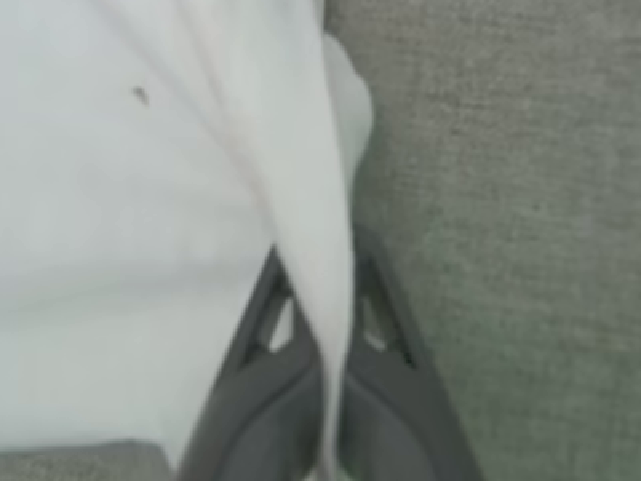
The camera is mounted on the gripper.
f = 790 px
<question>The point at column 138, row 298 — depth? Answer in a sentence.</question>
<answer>The point at column 138, row 298 is at a depth of 11.1 cm.</answer>
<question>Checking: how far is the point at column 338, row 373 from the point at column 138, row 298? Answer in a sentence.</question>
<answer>distance from the point at column 338, row 373 to the point at column 138, row 298 is roughly 4.1 cm</answer>
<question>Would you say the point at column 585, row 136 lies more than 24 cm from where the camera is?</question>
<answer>no</answer>
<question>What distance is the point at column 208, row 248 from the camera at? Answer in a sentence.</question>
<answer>The point at column 208, row 248 is at a depth of 10.8 cm.</answer>
